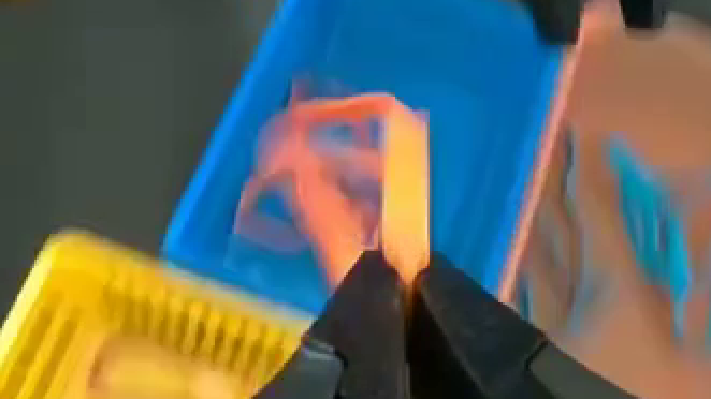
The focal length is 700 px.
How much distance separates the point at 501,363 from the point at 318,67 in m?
0.266

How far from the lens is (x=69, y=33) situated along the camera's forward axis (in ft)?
1.024

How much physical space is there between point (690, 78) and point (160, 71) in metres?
0.239

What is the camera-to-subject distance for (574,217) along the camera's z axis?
0.329 m

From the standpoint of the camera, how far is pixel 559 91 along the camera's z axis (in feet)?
0.952

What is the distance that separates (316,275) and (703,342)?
0.582ft

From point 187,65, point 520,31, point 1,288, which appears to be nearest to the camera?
point 1,288

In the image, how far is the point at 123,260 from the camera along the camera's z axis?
227 mm

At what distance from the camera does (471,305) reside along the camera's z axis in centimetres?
8.5

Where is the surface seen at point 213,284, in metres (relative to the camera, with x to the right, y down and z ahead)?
(-0.050, 0.029, 0.243)

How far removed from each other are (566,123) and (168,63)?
0.633 ft

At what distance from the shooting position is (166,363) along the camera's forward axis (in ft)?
0.889

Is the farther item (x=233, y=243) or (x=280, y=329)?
(x=233, y=243)

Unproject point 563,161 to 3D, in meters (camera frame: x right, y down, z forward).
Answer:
(0.099, -0.018, 0.338)

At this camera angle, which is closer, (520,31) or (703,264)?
(520,31)

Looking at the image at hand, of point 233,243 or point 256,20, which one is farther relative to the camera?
point 256,20

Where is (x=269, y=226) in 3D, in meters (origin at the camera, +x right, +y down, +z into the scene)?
(-0.036, 0.011, 0.293)

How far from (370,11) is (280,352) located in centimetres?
15.5

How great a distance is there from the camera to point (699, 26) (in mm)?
388

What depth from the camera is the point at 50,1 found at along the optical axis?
315 millimetres

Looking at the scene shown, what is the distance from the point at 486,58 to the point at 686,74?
0.088 m

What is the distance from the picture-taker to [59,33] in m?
0.311

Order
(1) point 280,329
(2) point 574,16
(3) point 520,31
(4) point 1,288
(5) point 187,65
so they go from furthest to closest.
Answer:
(5) point 187,65 → (3) point 520,31 → (4) point 1,288 → (1) point 280,329 → (2) point 574,16
